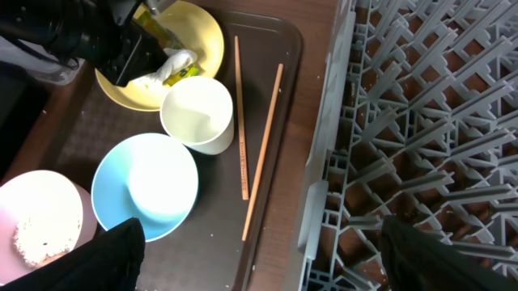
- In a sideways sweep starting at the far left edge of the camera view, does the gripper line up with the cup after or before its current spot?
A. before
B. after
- A. before
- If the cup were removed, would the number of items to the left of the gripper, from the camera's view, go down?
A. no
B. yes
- B. yes
